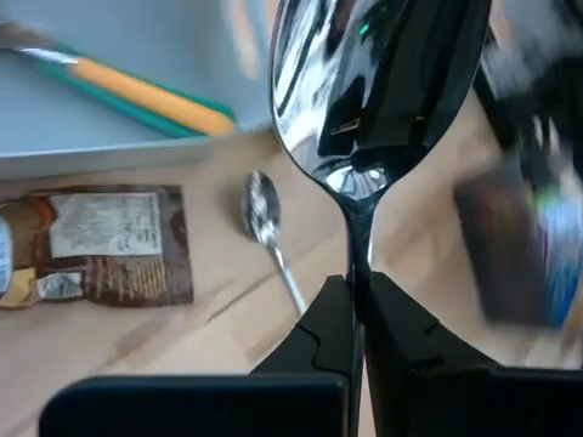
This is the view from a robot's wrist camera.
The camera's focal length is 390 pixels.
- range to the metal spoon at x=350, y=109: 4 inches
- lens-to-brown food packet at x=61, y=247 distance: 9 inches
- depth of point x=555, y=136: 18 inches
